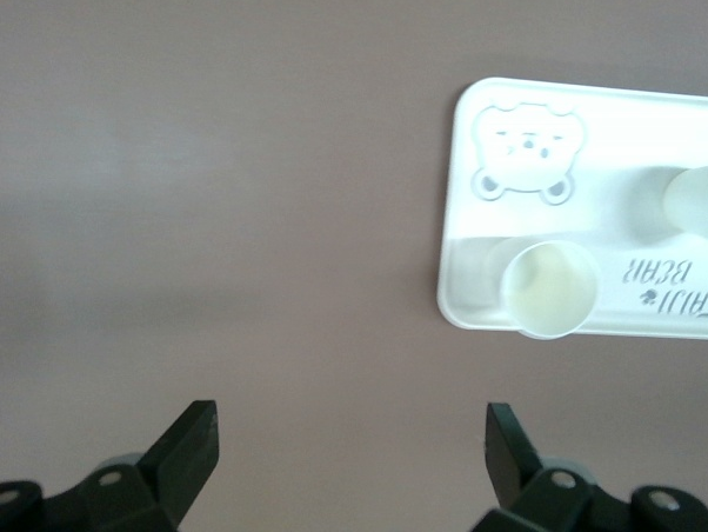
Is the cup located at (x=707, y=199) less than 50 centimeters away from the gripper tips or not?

Yes.

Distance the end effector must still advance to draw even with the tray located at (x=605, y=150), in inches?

10.1 inches or so.

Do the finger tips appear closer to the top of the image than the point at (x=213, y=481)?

Yes.

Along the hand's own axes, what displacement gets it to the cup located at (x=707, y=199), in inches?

Move 10.7 inches to the right, 3.5 inches up and 8.1 inches forward.

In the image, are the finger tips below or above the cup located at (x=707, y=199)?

In the image, the finger tips are below the cup located at (x=707, y=199).

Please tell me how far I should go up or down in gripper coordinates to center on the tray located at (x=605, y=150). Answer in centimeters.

Move the gripper 13.4 centimeters up.

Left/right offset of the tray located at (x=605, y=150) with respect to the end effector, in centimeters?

21.2 centimeters to the right.

